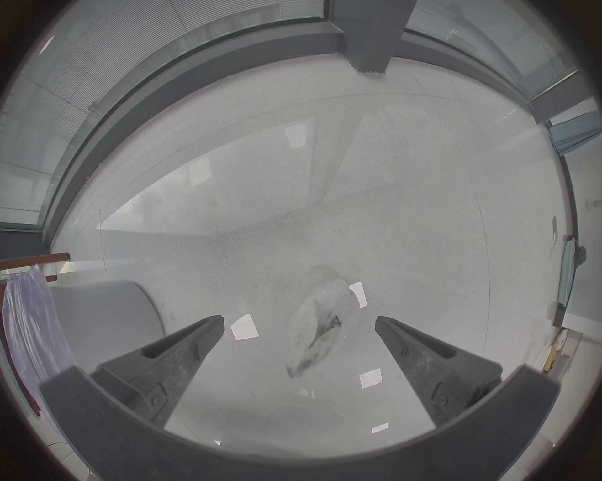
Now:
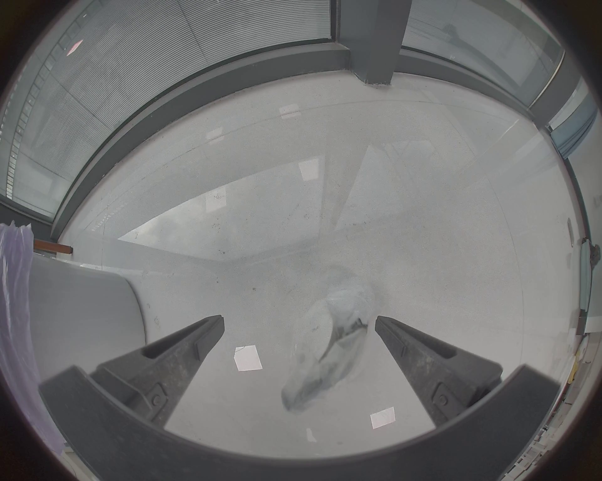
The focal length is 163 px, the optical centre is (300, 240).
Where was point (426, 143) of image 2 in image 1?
[414, 136]
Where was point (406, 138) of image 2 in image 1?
[393, 130]
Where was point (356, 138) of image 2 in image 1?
[342, 129]
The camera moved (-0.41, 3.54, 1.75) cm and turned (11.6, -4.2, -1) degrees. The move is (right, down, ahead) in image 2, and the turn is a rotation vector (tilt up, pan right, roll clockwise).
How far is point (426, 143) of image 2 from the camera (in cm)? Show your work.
In image 1: (414, 136)
Lens distortion: too large to triangulate
Estimated depth ≈ 19.9 cm
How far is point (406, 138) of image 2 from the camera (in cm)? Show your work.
In image 1: (393, 130)
Lens distortion: too large to triangulate
Estimated depth ≈ 20.3 cm
